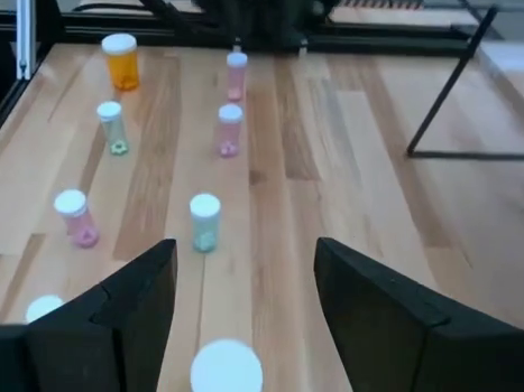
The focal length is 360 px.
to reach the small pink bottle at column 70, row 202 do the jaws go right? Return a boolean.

false

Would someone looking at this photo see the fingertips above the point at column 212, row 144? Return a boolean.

false

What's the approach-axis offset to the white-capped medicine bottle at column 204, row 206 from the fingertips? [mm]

195

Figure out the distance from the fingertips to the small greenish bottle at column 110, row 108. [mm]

336

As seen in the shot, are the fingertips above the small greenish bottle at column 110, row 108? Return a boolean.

false

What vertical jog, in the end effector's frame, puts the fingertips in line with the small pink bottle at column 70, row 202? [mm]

64 down

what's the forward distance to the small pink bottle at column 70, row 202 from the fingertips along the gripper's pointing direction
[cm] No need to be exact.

20

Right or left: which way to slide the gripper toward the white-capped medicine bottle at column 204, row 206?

left

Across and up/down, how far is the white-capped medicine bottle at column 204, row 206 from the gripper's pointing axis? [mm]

19 left, 68 down

